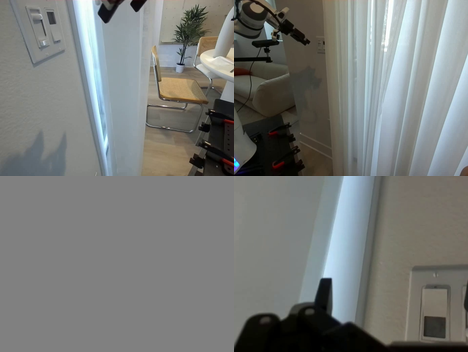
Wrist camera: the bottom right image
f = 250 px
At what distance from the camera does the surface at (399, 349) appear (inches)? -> 3.7
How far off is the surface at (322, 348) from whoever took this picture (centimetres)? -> 9.9
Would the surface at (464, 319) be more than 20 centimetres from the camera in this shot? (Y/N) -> Y
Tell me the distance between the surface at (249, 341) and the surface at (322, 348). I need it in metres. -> 0.028
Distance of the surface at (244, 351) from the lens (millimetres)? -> 90
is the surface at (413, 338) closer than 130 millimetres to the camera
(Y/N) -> N
